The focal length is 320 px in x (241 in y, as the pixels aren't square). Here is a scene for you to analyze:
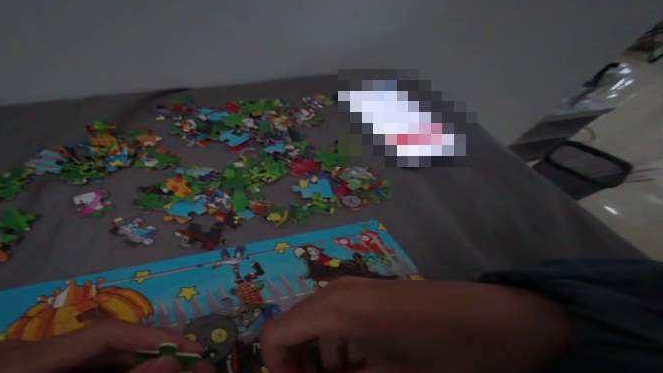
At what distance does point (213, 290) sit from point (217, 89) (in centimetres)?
31.9

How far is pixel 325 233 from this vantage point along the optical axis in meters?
0.267

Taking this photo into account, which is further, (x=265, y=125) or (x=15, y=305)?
(x=265, y=125)

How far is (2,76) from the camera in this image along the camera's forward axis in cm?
34.7

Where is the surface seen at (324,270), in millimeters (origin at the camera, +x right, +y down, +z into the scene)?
(-4, 85, 238)

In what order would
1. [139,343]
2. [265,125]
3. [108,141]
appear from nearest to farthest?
[139,343], [108,141], [265,125]

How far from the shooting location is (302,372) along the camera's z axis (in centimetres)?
15.5

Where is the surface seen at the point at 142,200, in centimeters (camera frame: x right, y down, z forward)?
(-16.0, 1.3, 24.6)

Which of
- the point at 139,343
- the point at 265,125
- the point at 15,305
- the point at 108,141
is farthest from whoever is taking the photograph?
the point at 265,125

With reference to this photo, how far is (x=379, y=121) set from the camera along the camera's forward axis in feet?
1.334

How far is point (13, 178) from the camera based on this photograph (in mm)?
221

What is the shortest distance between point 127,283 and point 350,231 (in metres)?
0.182

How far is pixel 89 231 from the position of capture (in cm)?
21.0

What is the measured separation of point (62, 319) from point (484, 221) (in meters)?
0.347

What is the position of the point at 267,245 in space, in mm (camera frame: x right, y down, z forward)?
(-50, 62, 242)

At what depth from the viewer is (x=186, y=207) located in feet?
0.819

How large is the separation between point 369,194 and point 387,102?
0.167 metres

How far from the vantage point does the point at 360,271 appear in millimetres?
246

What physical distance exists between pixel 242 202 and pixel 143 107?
196mm

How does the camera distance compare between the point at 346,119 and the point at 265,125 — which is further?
the point at 346,119

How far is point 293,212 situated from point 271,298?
0.337ft

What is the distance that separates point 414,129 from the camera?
0.394m
